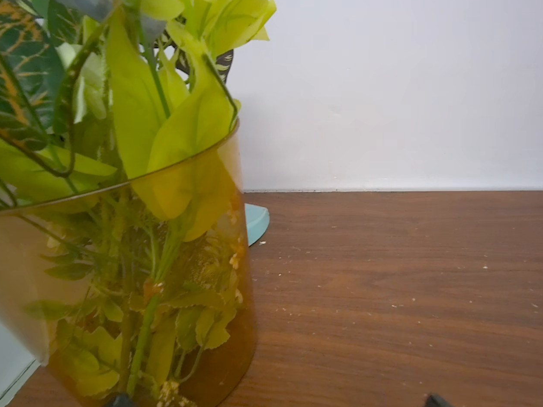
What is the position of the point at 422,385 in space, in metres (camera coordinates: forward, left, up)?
(0.198, -0.109, -0.122)

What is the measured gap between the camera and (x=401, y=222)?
37.9 centimetres

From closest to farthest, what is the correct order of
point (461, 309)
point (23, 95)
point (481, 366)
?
point (23, 95) < point (481, 366) < point (461, 309)

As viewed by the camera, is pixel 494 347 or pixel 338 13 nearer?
pixel 494 347

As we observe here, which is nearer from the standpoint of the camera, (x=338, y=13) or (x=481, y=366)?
(x=481, y=366)

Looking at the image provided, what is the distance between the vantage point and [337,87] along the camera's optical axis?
17.69 inches

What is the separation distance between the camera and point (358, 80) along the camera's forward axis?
439mm

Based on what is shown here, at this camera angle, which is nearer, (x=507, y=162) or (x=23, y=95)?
(x=23, y=95)

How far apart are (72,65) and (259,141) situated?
0.39 metres

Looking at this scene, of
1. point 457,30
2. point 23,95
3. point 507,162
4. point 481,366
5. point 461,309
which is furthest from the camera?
point 507,162

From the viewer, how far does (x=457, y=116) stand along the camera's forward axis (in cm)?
43.0

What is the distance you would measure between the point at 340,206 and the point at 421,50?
219mm

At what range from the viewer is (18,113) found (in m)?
0.12

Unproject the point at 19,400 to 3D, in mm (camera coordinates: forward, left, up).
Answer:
(211, 195, -141)

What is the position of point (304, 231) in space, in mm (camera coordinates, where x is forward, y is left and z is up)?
(377, -43, -36)

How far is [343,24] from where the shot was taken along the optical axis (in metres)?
0.41

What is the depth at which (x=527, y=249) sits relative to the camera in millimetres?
313

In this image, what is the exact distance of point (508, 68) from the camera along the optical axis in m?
0.40

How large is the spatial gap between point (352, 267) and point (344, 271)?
1.1cm

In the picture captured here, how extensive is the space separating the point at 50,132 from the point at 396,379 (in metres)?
0.25

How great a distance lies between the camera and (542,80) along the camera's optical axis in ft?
1.29

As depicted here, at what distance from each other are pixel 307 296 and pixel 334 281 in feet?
0.11

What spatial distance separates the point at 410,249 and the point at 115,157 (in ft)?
1.01
